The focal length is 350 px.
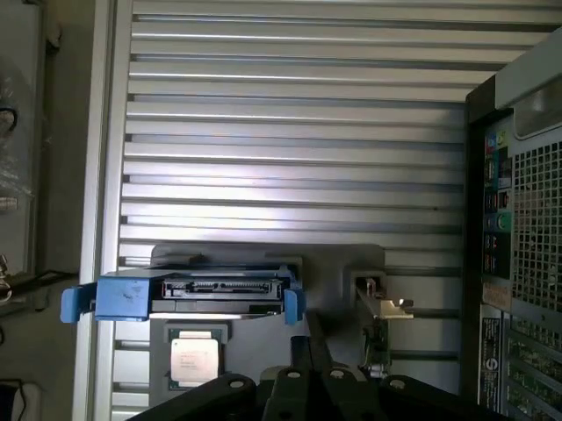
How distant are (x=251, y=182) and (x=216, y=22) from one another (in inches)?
6.47

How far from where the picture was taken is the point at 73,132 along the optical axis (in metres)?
1.198

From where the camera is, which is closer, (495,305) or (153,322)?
(495,305)

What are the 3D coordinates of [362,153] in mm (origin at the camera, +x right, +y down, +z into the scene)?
(79, -59, 332)

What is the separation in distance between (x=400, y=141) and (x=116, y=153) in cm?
27.6

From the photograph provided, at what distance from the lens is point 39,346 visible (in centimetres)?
116.5

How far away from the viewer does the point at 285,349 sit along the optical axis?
319mm

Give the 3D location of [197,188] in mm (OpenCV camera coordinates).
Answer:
(-80, -26, 334)

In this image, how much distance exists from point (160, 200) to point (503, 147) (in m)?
0.308

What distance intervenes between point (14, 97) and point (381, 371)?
133.0cm

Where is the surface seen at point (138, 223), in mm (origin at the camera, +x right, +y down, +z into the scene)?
(-138, 8, 335)

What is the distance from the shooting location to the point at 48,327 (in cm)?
116.6

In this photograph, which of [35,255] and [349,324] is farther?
[35,255]

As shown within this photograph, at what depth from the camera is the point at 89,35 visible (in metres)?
1.220

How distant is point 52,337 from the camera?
1.165 m

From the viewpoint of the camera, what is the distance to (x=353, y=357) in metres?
0.318

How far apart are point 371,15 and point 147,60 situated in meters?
0.226

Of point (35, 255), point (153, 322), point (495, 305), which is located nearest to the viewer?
point (495, 305)

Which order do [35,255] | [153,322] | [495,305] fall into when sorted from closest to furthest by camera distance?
[495,305]
[153,322]
[35,255]

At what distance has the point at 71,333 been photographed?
1164mm

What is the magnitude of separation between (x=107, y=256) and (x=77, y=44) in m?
1.229

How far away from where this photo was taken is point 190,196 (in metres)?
0.334

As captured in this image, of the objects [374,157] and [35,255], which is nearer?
[374,157]
